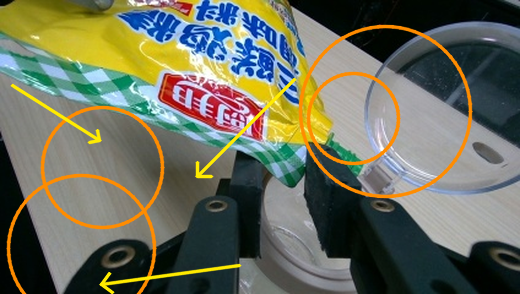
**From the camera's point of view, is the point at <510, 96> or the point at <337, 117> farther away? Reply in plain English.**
Of the two, the point at <337, 117> and the point at <510, 96>, the farther is the point at <337, 117>.

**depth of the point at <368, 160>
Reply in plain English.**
The range from the camera to the point at <368, 160> is 32.2 centimetres.

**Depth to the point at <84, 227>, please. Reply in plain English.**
The depth at the point at <84, 227> is 19.0 centimetres.

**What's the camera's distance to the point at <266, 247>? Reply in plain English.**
Relative to the camera, the point at <266, 247> sits at a depth of 10.7 centimetres.

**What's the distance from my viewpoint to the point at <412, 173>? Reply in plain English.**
From where the picture was taken, the point at <412, 173> is about 14.6 centimetres away.

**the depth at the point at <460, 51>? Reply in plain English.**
The camera sees the point at <460, 51> at a depth of 12.9 centimetres.

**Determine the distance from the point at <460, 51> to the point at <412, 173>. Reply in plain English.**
As the crow flies, the point at <460, 51> to the point at <412, 173> is 6.5 centimetres.

